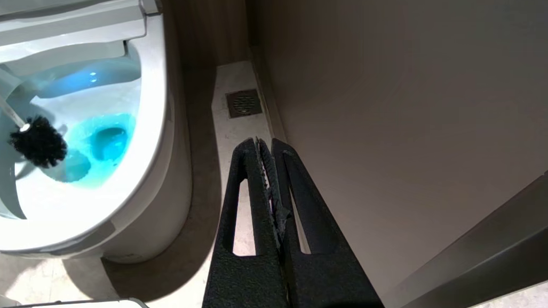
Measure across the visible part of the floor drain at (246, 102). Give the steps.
Physical size ≈ 9.8 cm
Endpoints: (228, 106), (258, 100)
Apparent size = √((258 − 228)² + (106 − 100)²) = 31 px
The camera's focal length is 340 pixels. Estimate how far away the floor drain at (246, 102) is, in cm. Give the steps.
Distance = focal length × physical size / apparent size = 340 × 9.8 / 31 = 107.5 cm
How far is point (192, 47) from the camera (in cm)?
111.4
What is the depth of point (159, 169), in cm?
54.5
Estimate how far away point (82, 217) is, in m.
0.470
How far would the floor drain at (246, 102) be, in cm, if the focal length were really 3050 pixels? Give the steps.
Distance = focal length × physical size / apparent size = 3050 × 9.8 / 31 = 964.2 cm
